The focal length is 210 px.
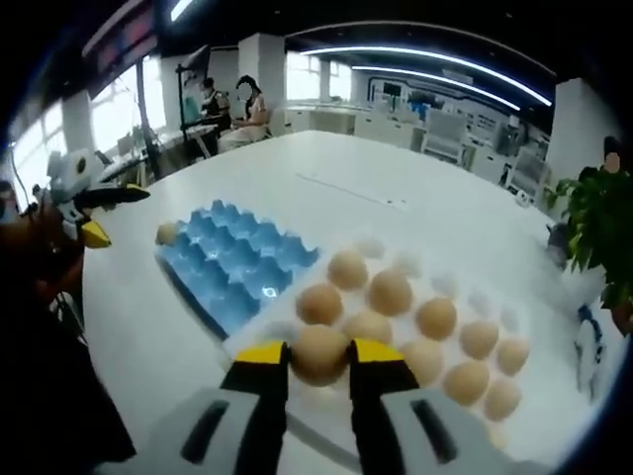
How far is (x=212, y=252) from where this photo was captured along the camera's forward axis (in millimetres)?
224

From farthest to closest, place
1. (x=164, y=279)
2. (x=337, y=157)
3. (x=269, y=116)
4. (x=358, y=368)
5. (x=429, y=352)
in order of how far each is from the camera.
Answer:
(x=269, y=116) → (x=337, y=157) → (x=164, y=279) → (x=429, y=352) → (x=358, y=368)

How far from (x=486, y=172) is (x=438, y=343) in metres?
2.519

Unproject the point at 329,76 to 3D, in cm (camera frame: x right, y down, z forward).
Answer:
(30.9, -493.2, 459.8)

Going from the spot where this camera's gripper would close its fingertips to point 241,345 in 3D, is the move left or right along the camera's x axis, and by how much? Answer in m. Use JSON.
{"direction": "left", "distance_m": 0.077}

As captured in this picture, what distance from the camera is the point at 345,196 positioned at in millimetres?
421

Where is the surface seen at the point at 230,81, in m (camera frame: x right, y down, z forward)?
(-1.894, -3.509, 3.118)

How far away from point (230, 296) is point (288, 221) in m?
0.180

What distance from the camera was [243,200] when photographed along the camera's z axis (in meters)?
0.402

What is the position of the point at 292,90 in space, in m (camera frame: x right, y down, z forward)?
(-0.686, -3.932, 4.180)

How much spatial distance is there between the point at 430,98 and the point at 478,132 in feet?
7.542

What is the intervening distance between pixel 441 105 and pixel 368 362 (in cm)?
718.2

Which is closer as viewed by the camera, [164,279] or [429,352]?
[429,352]

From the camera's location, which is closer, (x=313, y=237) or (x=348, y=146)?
(x=313, y=237)

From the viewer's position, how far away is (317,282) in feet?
0.678

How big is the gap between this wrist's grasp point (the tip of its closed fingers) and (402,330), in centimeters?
7.6

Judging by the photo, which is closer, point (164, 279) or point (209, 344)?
point (209, 344)

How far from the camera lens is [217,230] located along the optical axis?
27.0 cm

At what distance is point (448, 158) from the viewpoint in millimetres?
1884

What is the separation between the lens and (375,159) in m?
0.641

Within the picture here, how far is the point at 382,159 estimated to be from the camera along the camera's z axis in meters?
0.649

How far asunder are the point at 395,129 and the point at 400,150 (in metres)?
1.724

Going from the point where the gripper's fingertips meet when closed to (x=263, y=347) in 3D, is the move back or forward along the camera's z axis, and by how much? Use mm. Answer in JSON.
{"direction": "back", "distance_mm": 36}

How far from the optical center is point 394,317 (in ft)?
0.578

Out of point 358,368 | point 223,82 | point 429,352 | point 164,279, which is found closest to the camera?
point 358,368

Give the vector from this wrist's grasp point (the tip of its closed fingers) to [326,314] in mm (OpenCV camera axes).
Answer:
(-5, 3, 42)

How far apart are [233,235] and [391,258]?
20.8 centimetres
